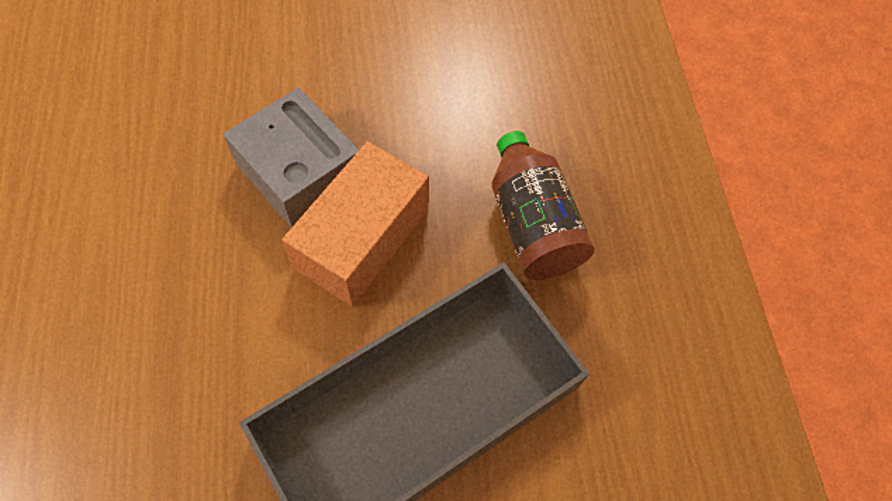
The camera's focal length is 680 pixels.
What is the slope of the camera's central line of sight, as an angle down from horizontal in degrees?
roughly 64 degrees
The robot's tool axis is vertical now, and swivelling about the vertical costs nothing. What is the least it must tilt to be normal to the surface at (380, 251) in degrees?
roughly 89 degrees
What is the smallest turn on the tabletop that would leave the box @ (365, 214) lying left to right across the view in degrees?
roughly 57 degrees
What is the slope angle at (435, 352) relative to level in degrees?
roughly 0 degrees
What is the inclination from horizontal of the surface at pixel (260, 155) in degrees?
roughly 0 degrees
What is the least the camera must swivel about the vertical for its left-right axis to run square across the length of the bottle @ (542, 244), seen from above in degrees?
roughly 20 degrees
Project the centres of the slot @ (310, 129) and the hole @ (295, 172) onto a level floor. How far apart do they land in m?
roughly 0.05 m
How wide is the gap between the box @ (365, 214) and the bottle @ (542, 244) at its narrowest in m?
roughly 0.06 m
